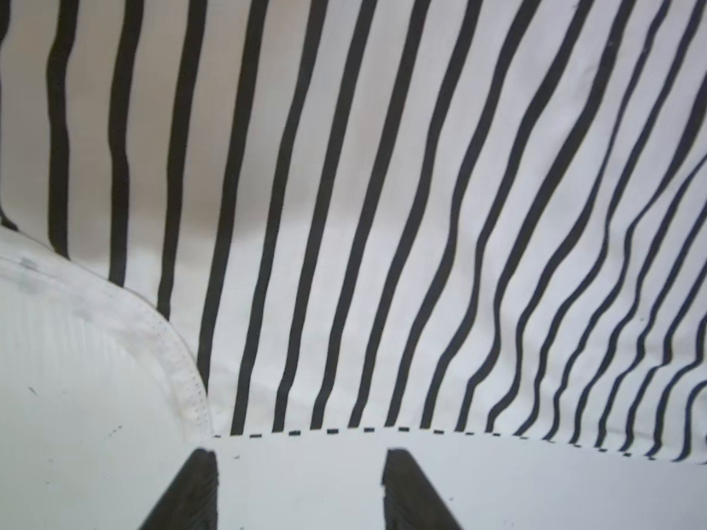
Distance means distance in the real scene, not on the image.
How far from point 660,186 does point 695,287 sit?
6.3 cm

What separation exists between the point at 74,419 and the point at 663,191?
0.897 feet

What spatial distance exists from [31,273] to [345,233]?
118 millimetres

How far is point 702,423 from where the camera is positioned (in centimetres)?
26.6

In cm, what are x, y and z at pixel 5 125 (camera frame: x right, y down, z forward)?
(-11.2, -4.2, 10.9)

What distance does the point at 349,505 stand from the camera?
21.4cm

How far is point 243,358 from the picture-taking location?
164mm

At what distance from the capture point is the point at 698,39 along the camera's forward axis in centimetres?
16.9

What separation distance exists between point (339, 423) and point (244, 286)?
0.083 m

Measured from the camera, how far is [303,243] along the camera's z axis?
15.3 cm

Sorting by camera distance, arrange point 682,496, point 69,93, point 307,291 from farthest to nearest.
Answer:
point 682,496
point 307,291
point 69,93

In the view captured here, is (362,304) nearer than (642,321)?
Yes

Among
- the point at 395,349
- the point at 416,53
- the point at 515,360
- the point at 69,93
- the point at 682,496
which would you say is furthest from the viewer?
the point at 682,496

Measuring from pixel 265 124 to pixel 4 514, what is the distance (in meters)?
0.200

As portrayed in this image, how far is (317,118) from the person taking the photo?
13.7 centimetres

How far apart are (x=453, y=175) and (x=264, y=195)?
7.6 centimetres

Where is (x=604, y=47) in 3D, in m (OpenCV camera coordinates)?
(0.093, -0.077, 0.159)

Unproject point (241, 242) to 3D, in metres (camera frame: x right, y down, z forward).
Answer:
(-0.044, -0.008, 0.146)

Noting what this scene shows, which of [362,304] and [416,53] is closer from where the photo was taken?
[416,53]

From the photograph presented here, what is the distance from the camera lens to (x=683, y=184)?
0.637ft

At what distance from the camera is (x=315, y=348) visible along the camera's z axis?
172 millimetres

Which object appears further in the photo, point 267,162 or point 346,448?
point 346,448

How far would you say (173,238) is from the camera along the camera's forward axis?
5.41 inches
